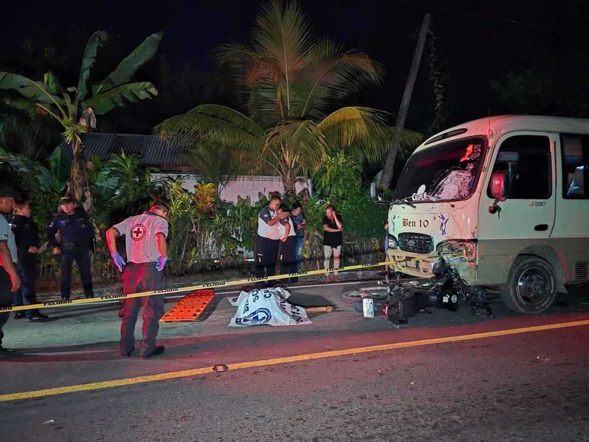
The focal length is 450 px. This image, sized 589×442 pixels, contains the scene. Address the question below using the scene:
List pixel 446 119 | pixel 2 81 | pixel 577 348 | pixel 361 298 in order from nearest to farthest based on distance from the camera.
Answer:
pixel 577 348 → pixel 361 298 → pixel 2 81 → pixel 446 119

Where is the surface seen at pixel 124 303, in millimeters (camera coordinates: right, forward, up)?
(-1904, 5094, -921)

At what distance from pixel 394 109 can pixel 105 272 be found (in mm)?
15314

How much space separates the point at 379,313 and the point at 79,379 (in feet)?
12.8

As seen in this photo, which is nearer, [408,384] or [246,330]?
[408,384]

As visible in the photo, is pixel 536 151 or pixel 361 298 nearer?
pixel 536 151

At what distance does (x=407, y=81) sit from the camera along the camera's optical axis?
42.4 feet

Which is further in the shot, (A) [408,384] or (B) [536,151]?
(B) [536,151]

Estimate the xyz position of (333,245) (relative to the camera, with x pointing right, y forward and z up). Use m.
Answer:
(0.85, 9.87, -0.53)

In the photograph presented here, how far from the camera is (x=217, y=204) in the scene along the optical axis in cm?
1145

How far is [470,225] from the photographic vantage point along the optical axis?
602cm

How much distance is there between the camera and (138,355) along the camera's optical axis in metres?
5.12

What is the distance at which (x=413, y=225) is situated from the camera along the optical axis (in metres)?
7.01

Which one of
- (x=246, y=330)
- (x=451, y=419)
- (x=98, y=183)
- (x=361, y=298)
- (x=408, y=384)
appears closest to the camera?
(x=451, y=419)

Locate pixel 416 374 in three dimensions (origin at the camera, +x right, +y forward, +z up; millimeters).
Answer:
(1156, 4301, -1452)

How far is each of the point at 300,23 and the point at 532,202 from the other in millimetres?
6613

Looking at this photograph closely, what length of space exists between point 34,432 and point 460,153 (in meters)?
5.96

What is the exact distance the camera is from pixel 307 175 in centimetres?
1323

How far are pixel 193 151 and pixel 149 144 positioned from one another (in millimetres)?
4495

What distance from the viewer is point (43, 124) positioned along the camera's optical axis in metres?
14.2

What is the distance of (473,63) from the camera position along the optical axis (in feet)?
59.7

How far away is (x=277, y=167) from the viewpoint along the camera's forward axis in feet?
38.9

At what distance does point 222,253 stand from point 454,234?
21.2 ft
